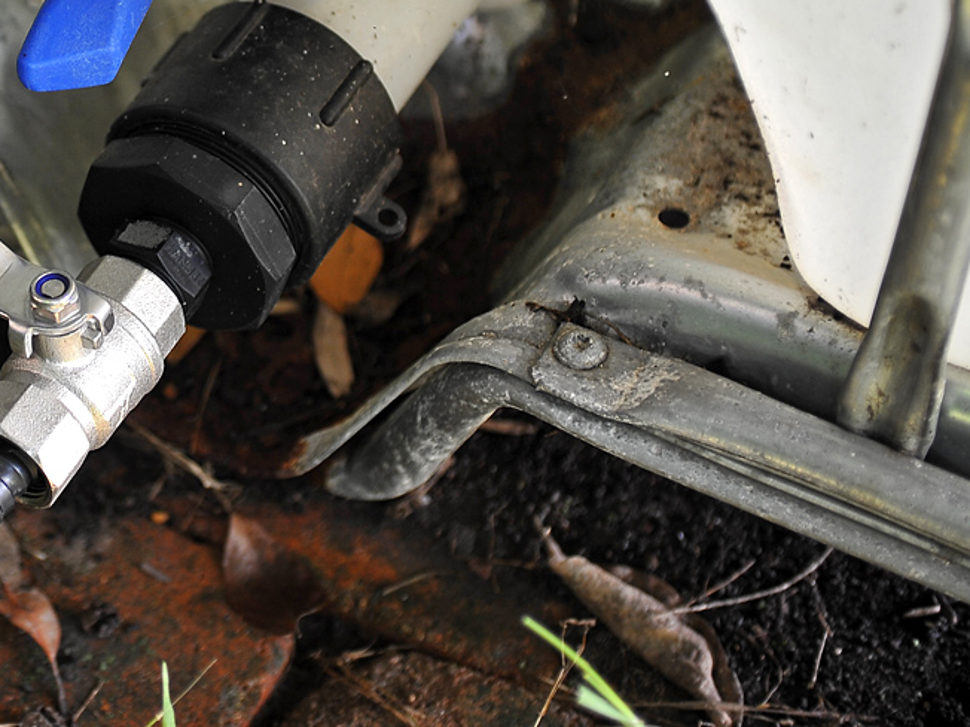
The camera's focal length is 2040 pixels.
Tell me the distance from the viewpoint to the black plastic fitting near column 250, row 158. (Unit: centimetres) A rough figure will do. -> approx. 54 centimetres
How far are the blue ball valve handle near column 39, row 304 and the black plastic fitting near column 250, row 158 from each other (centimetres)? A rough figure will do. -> approx. 7 centimetres
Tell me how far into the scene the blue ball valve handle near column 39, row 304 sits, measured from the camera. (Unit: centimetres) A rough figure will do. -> approx. 51 centimetres
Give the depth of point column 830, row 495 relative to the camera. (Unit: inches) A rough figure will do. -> approx. 20 inches
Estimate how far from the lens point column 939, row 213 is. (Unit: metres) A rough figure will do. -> approx. 0.46 metres
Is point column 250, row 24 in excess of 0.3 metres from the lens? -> yes
